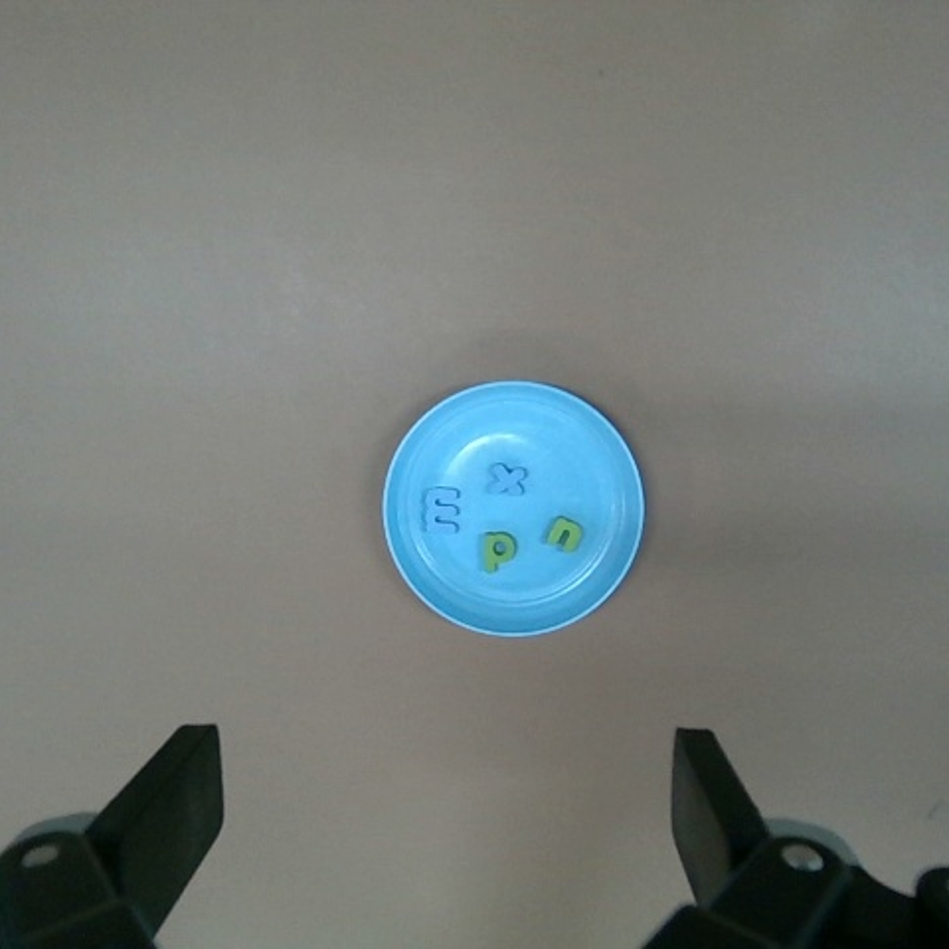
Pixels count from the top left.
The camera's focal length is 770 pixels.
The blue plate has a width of 20 cm.
